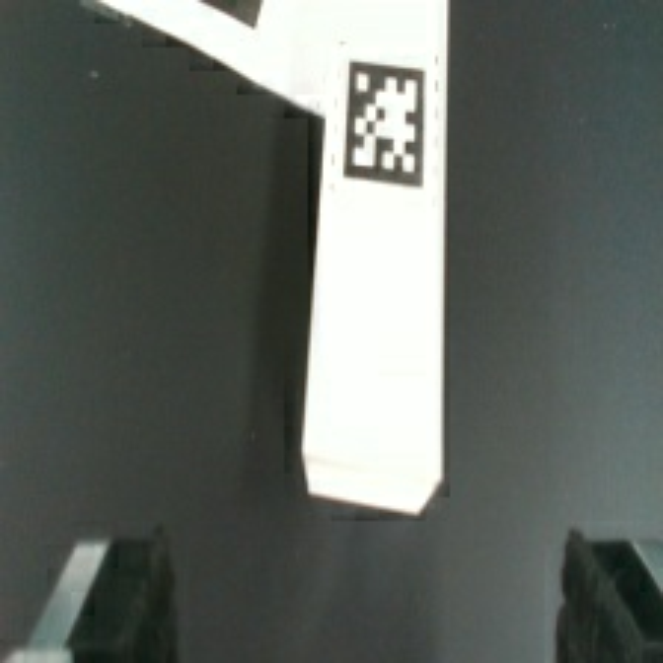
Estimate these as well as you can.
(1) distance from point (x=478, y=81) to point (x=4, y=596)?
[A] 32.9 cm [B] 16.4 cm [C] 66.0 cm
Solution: B
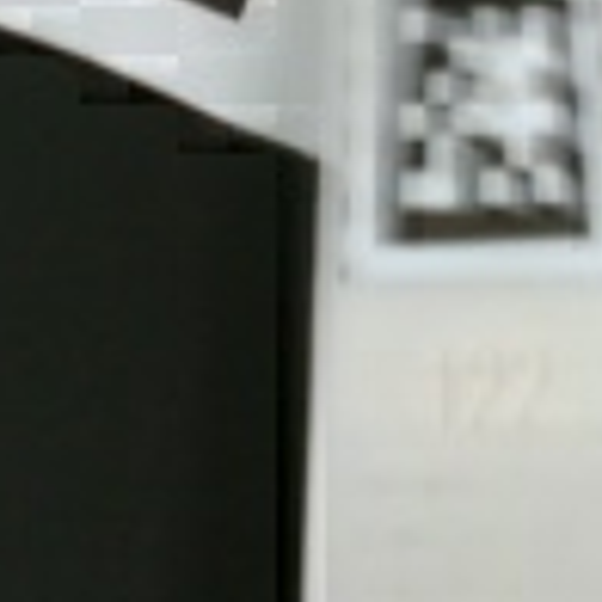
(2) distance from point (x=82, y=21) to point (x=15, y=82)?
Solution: 1.1 cm
